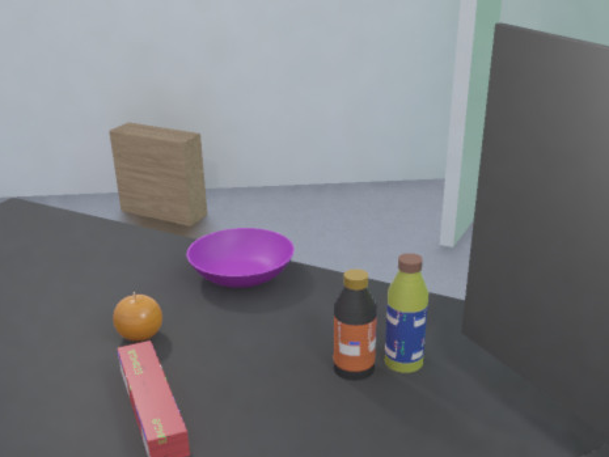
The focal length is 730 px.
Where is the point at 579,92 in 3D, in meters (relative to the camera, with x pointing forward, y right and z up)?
(0.671, 0.248, 0.122)

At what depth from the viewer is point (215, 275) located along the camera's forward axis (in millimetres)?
1107

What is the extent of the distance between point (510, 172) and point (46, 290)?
0.752m

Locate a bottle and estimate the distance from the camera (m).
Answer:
(406, 316), 0.911 m

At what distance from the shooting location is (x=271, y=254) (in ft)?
4.021

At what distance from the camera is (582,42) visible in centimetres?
65.9

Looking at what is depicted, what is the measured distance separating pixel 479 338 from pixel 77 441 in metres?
0.488

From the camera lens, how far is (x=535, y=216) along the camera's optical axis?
0.750 m

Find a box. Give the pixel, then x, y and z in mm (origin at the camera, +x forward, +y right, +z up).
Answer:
(153,403), at (838, -175, -204)

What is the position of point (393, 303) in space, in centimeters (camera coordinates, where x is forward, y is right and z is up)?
(91.4, 11.1, -9.4)

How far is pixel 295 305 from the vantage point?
1106mm

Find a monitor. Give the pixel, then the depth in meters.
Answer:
[595, 292], 0.700 meters

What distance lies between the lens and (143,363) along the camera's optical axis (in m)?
0.912

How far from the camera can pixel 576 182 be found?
0.694 metres

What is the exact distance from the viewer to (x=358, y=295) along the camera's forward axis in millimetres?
893
